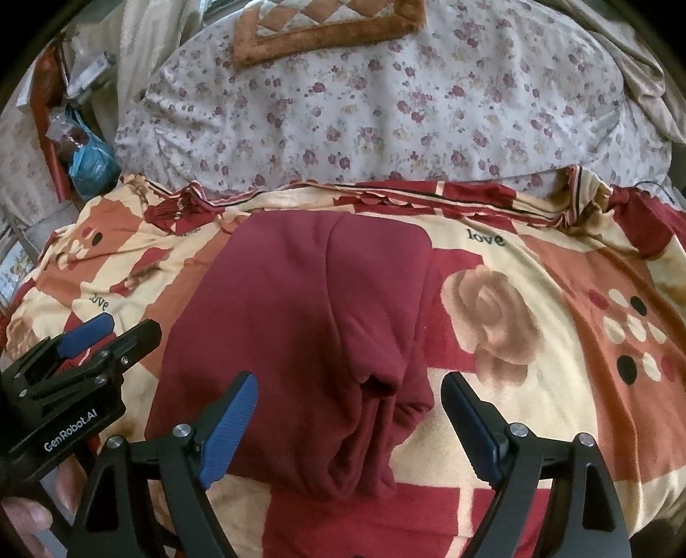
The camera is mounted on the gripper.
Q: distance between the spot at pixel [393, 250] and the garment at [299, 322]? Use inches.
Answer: 3.4 in
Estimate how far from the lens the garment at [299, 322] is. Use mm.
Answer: 166 mm
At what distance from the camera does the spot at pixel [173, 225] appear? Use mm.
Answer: 451 mm
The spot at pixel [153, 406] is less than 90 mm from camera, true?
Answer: no
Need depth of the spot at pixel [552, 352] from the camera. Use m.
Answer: 0.178 m
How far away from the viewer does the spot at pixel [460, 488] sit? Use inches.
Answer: 5.1 in
